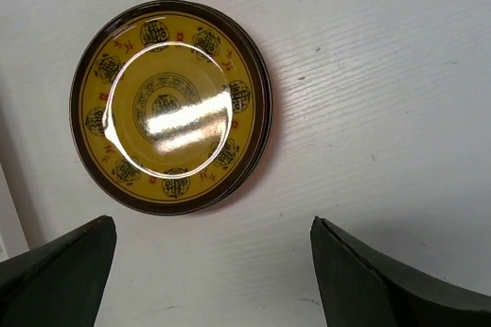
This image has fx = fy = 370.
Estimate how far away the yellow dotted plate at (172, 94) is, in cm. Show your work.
Real span ≈ 15.2 cm
Edge pixels: (170, 1), (170, 214)
Span in the image = 214 - 1 = 213 px
Distance = focal length * real span / span in the image = 370 * 15.2 / 213 = 26.4 cm
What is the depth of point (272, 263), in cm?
28.0
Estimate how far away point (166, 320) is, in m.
0.312
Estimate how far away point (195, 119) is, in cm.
27.2
